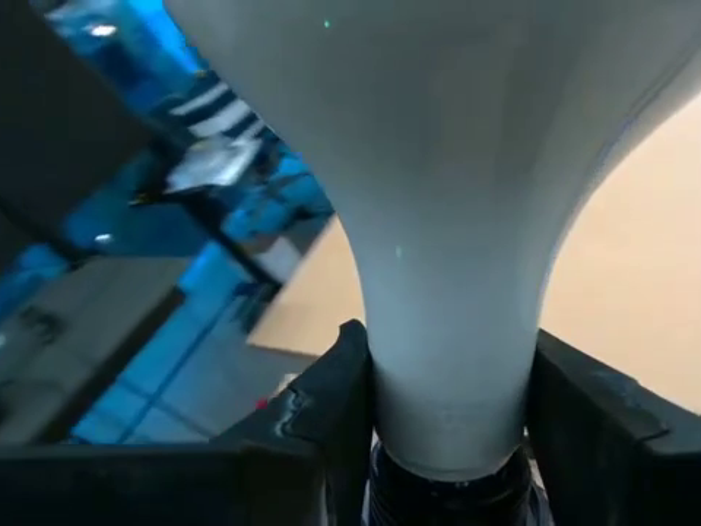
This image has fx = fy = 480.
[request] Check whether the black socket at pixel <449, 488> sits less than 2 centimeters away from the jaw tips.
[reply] nope
